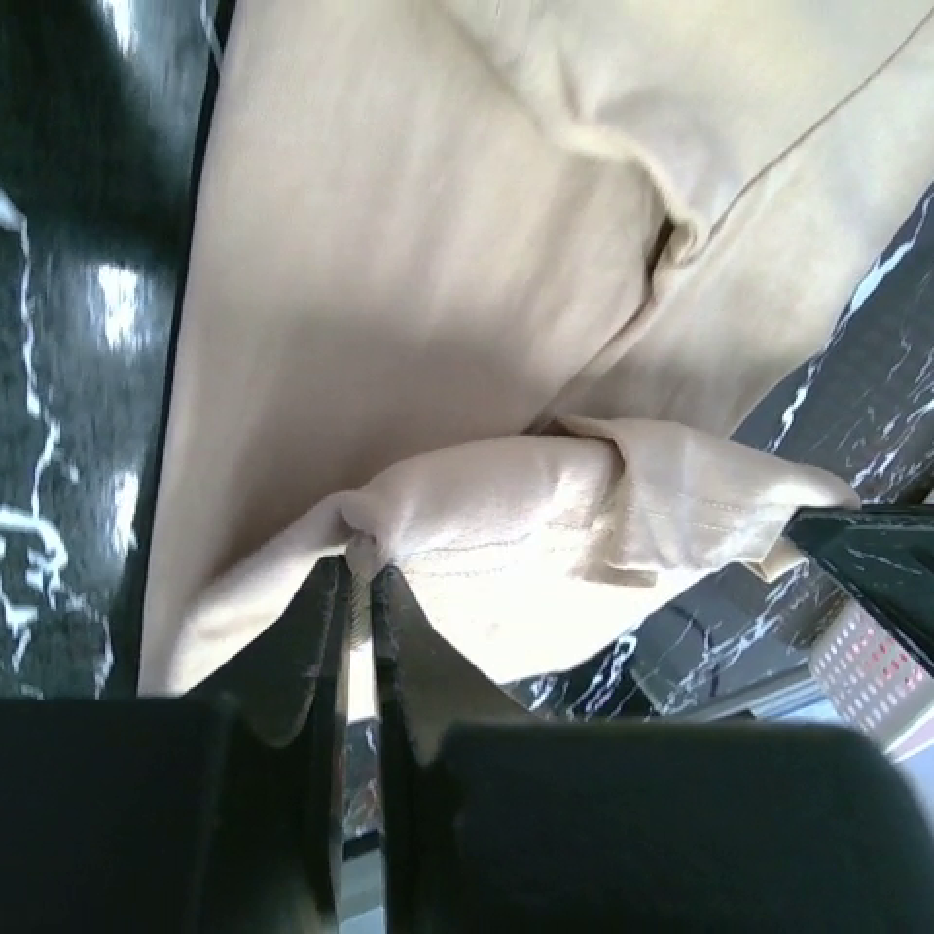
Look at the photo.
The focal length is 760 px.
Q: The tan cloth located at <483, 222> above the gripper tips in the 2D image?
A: yes
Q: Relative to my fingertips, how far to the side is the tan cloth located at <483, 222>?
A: 2.7 centimeters to the right
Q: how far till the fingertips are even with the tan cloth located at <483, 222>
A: 7.7 centimeters
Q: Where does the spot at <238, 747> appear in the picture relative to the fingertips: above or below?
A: below
